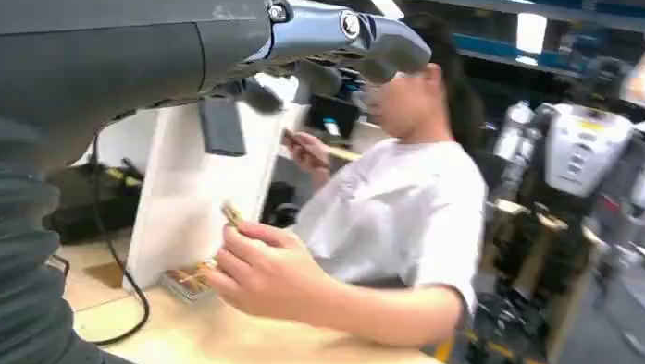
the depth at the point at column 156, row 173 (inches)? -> 16.5
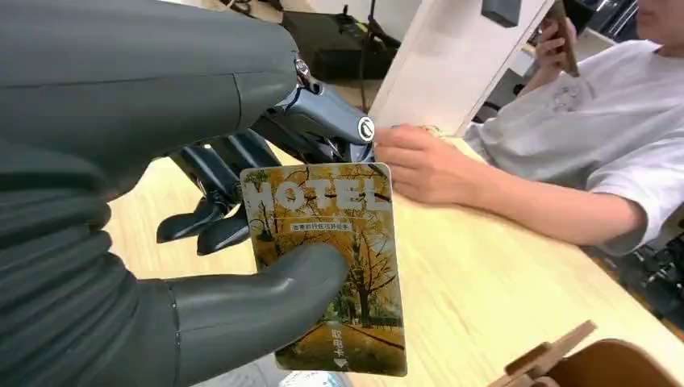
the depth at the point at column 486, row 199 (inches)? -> 15.5
